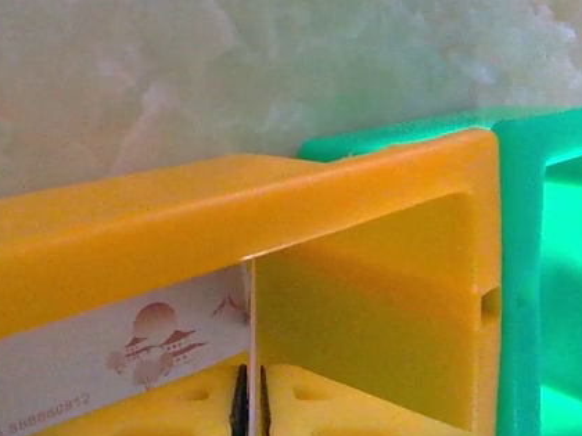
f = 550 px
Say how far the tool tip is from the orange bin @ (150, 230). Give it in centimetres. Roughly is fine. Write numbers in words. -> Four centimetres
